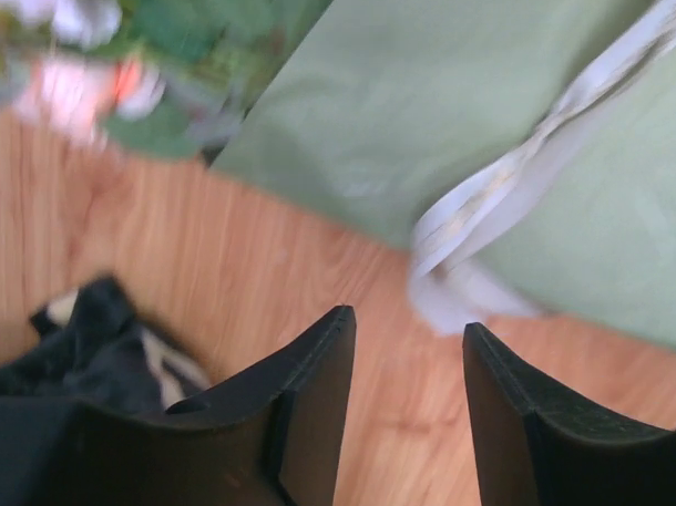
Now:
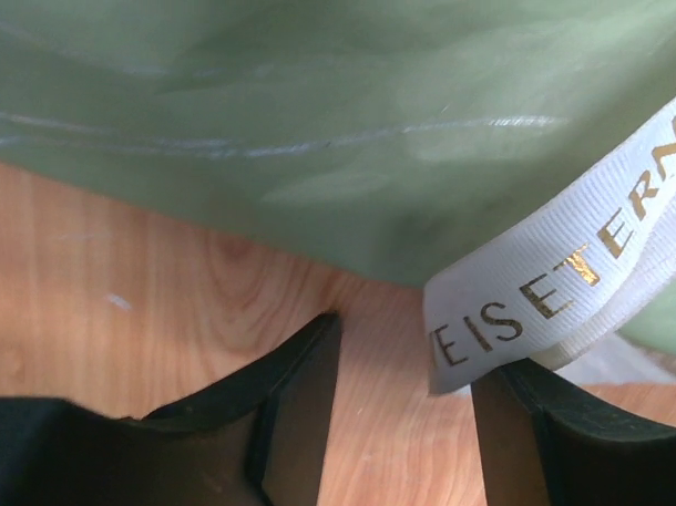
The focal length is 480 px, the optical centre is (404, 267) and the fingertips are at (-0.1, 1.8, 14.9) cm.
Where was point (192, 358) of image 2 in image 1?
[306, 291]
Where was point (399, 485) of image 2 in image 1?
[402, 381]
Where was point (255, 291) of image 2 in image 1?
[341, 255]
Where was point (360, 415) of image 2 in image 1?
[383, 330]
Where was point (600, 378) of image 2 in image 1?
[482, 306]
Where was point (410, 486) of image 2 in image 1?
[408, 383]
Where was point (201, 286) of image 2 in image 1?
[318, 251]
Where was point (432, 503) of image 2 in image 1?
[420, 396]
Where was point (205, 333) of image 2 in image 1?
[315, 277]
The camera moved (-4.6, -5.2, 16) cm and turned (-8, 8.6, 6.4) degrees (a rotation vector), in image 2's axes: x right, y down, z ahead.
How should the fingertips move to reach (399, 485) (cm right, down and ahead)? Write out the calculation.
In image 1: (402, 381)
Lens distortion: small
With the camera's turn undone = (402, 381) rotated by (8, -8.6, -6.4) degrees = (339, 316)
Disparity in y = 316 - 485 = -169 px
Pixels from centre = 316 - 267 = 49 px
Depth = (focal length · move down - pixels from centre · move ahead) / disparity = (480 · (-5.2) - 49 · 16) / (-169) = (-2496 - 784) / (-169) = -3280 / (-169) = 19.4 cm
Right of the camera = (x - centre x) · depth / focal length = (399 - 404) · 19.4 / 480 = -0.2 cm
Down from the camera = (y - centre y) · depth / focal length = (485 - 267) · 19.4 / 480 = 8.8 cm
From the fingertips = (right, down, depth) - fingertips = (-0.2, 8.8, 19.4) - (-0.1, 1.8, 14.9) = (-0.1, 7.0, 4.5) cm
Between the fingers? no
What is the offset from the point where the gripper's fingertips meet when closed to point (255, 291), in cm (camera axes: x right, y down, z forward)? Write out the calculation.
In image 1: (341, 255)
Lens distortion: small
With the camera's turn undone = (341, 255) rotated by (8, -8.6, -6.4) degrees = (260, 197)
Disparity in y = 197 - 291 = -94 px
Pixels from centre = 197 - 267 = -70 px
Depth = (focal length · move down - pixels from centre · move ahead) / disparity = (480 · (-5.2) - (-70) · 16) / (-94) = (-2496 - (-1120)) / (-94) = -1376 / (-94) = 14.6 cm
Right of the camera = (x - centre x) · depth / focal length = (255 - 404) · 14.6 / 480 = -4.5 cm
Down from the camera = (y - centre y) · depth / focal length = (291 - 267) · 14.6 / 480 = 0.7 cm
From the fingertips = (right, down, depth) - fingertips = (-4.5, 0.7, 14.6) - (-0.1, 1.8, 14.9) = (-4.4, -1.1, -0.3) cm
Between the fingers? maybe
